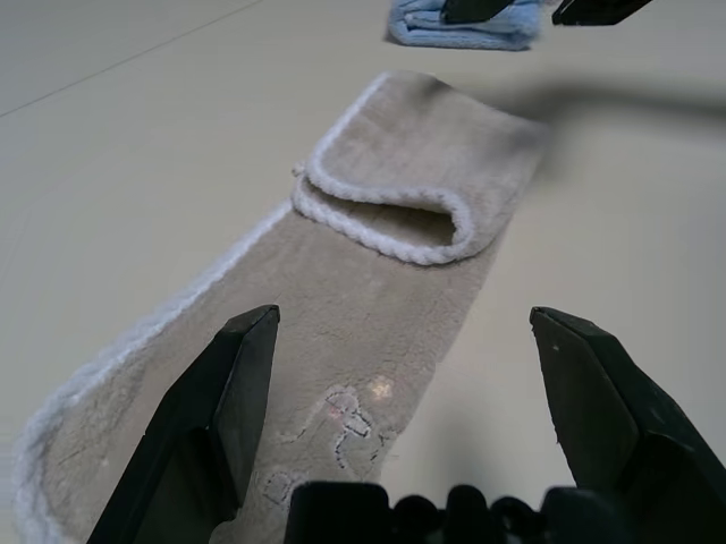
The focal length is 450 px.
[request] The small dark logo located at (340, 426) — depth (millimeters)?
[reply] 178
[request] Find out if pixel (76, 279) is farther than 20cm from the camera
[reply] yes
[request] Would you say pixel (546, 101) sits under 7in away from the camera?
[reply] no
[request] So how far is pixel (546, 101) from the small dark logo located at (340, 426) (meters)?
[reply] 0.324
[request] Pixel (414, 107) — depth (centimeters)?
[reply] 29.5
